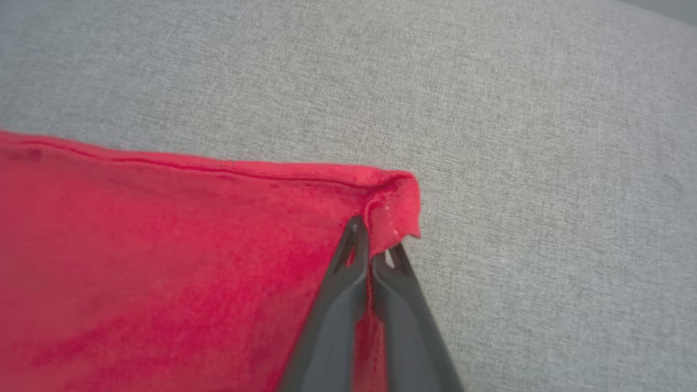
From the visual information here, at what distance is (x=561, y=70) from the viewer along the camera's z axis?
0.191 metres

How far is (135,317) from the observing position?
129 millimetres

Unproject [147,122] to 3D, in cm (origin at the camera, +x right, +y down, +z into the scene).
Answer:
(-9.9, -3.7, 16.0)

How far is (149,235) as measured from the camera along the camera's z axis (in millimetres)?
138

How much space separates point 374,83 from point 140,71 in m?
0.125

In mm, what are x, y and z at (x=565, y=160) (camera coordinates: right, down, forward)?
(117, -19, 169)

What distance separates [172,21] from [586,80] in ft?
0.818

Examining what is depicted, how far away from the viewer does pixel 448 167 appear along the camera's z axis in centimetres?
16.2

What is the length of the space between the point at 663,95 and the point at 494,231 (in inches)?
6.30

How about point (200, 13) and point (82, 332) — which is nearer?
point (82, 332)

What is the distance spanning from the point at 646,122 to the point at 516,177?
0.101 metres

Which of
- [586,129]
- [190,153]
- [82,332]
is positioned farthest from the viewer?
[586,129]

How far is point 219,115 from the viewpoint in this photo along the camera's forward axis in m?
0.163

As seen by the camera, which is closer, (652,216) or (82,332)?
(82,332)

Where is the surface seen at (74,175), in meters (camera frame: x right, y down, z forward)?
(-0.125, -0.010, 0.146)

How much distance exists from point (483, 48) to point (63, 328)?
251 millimetres

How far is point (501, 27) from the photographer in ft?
0.660

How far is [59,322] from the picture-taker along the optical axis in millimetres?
127

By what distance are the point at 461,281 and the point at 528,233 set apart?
0.141 ft

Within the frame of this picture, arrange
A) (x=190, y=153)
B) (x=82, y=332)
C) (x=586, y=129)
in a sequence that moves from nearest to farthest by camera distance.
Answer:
(x=82, y=332) < (x=190, y=153) < (x=586, y=129)

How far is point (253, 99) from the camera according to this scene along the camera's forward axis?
16.7cm

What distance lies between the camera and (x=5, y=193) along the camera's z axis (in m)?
0.141

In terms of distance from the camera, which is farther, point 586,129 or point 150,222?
point 586,129
